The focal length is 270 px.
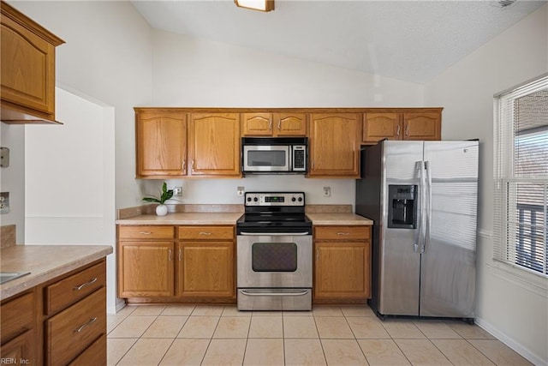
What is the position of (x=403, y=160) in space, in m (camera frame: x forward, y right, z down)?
(2.47, 1.19, -0.20)

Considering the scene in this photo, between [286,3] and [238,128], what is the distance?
4.21 feet

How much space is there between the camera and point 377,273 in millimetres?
2605

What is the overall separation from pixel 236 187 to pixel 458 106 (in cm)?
258

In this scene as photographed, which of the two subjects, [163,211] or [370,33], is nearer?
[370,33]

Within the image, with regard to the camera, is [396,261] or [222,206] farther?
[222,206]

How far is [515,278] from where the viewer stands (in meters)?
2.10

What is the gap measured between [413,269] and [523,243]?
0.83 meters

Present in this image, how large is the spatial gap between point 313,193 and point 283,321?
1526mm

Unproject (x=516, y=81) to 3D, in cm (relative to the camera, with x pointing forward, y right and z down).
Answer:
(208, 187, -78)

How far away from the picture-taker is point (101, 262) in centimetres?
155

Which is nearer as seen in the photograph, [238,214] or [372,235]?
[372,235]

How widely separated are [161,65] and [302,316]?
334 cm

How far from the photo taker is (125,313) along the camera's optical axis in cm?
270

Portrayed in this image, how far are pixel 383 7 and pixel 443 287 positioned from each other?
98.0 inches

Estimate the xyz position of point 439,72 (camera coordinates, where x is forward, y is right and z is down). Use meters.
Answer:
(3.02, 1.85, -1.23)

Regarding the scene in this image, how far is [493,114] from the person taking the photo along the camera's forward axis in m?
2.31

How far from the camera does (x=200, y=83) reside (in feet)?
11.2

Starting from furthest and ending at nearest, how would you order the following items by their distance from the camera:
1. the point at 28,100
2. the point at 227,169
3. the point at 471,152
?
the point at 227,169, the point at 471,152, the point at 28,100

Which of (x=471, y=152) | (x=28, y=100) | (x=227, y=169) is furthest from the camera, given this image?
(x=227, y=169)

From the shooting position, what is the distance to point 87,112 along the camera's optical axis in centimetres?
289

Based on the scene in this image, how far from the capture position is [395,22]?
7.66ft

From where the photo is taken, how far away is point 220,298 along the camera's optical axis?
2820mm
